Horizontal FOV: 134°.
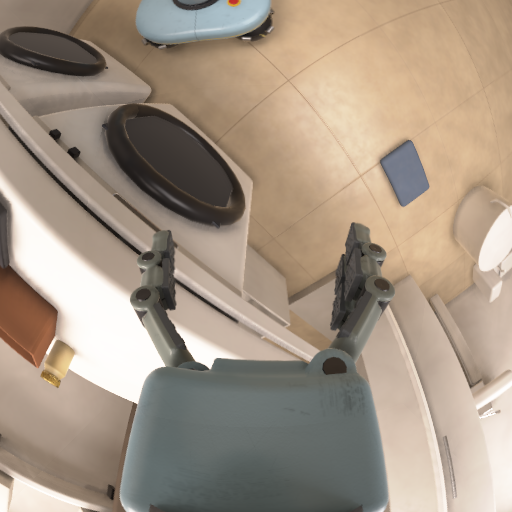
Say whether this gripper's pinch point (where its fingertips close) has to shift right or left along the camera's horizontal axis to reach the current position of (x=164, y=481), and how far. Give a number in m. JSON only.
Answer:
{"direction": "left", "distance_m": 0.022}

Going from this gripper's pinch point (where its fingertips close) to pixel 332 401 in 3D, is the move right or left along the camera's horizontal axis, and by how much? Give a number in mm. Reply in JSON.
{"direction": "right", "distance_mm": 18}

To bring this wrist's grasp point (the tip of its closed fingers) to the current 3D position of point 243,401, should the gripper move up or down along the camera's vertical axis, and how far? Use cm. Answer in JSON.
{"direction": "down", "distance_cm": 4.3}

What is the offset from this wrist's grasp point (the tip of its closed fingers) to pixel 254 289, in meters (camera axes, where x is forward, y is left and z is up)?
(0.908, 0.009, -0.171)

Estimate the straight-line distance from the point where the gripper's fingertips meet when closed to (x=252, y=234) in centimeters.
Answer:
110.0

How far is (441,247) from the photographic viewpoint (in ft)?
4.096

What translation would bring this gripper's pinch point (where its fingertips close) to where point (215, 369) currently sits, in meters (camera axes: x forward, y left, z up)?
(-0.089, 0.014, -0.040)

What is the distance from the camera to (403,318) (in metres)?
1.249

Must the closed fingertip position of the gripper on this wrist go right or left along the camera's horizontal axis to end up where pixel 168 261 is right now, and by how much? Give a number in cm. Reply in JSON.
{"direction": "left", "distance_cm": 5.0}

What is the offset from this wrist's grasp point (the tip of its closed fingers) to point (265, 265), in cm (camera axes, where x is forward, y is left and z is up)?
(115.6, -5.5, -6.4)

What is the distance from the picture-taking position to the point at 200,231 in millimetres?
440

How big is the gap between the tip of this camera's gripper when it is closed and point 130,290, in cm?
16.3

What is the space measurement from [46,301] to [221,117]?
3.160ft

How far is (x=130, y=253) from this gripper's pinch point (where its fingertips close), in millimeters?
182

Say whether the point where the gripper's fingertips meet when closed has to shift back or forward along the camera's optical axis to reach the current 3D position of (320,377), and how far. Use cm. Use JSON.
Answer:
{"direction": "back", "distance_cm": 9.4}

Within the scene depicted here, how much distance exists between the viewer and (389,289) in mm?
82

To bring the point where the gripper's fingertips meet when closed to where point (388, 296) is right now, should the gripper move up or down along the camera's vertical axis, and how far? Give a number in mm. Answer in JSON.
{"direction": "down", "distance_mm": 25}

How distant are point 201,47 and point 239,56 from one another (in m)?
0.184

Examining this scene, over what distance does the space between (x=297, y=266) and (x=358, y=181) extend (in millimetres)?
644

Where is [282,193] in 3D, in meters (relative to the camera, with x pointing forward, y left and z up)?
(1.085, -0.136, 0.321)
